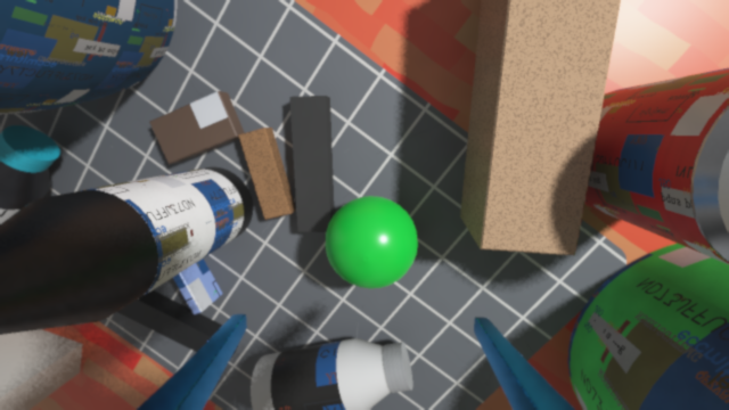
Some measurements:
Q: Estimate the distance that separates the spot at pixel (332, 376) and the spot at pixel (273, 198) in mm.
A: 123
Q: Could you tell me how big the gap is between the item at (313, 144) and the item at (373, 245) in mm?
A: 5
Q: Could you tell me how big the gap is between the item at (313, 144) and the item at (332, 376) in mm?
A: 79
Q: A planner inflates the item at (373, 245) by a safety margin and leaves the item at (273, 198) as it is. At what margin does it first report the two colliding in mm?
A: 32
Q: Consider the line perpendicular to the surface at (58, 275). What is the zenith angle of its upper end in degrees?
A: 65
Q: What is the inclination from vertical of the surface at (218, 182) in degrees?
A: 0
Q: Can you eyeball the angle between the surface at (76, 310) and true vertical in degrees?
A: 24
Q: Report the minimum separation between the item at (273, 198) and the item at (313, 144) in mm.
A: 4
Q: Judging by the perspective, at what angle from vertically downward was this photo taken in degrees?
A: 14
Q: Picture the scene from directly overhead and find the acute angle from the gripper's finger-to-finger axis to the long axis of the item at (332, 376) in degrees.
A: 17
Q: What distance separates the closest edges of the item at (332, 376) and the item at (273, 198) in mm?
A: 98
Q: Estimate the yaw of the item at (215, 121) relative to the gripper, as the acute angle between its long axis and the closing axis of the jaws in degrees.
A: 21
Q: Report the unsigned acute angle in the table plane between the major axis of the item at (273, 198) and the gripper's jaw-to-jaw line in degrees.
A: 75
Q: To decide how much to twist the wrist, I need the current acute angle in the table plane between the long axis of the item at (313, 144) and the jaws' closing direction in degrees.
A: 88
